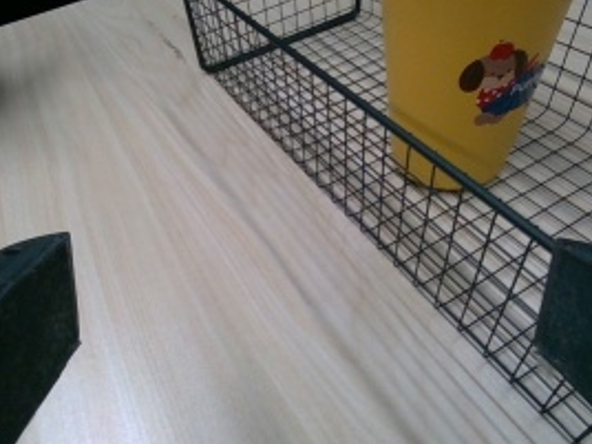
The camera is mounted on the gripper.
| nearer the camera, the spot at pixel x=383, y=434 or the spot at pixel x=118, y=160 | the spot at pixel x=383, y=434 |
